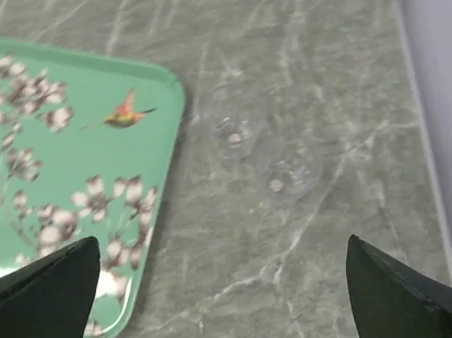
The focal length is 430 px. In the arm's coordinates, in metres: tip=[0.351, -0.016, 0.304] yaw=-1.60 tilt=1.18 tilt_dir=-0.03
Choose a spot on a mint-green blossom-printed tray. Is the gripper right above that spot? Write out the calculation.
Mint-green blossom-printed tray: pixel (20, 148)
Where the gripper would land: (230, 301)
Offset right in the picture ~ -0.231 m
Offset up in the picture ~ 0.159 m
Picture right, in the arm's axes = (cos(yaw), sin(yaw)) = (cos(-1.60), sin(-1.60)) = (-0.029, -1.000)
Picture up, in the arm's axes = (-sin(yaw), cos(yaw)) = (1.000, -0.029)
Move = offset right * picture right + offset up * picture up = -0.231 * (-0.029, -1.000) + 0.159 * (1.000, -0.029) = (0.166, 0.226) m
New position = tip + move = (0.351, -0.016) + (0.166, 0.226) = (0.517, 0.210) m
Distance to move = sqrt(0.166**2 + 0.226**2) = 0.280 m
Lined up (within 0.02 m)? 0.280 >= 0.02, so no
